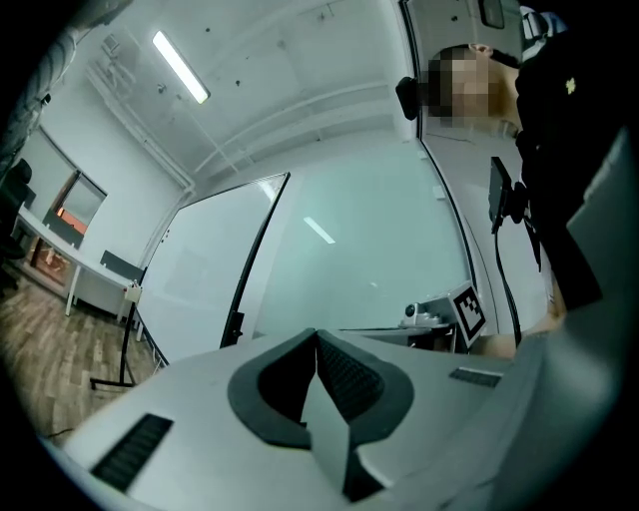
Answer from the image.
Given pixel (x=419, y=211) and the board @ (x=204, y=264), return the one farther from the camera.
Probably pixel (x=419, y=211).

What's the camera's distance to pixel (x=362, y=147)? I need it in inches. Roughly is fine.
Maybe 57in.

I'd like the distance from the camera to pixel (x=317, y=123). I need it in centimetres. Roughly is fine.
161cm from the camera.

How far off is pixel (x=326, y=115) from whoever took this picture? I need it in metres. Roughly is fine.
The camera is 1.50m from pixel (x=326, y=115).

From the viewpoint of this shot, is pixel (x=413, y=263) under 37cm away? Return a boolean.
False

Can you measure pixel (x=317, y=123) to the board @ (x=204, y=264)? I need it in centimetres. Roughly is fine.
I get 212cm.

